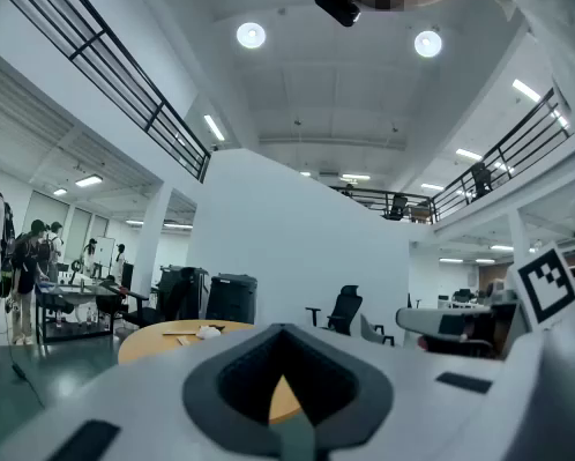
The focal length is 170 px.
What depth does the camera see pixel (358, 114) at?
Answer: 487 cm
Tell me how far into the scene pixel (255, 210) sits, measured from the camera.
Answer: 301 cm
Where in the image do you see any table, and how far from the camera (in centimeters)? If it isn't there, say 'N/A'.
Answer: (165, 336), 71 cm
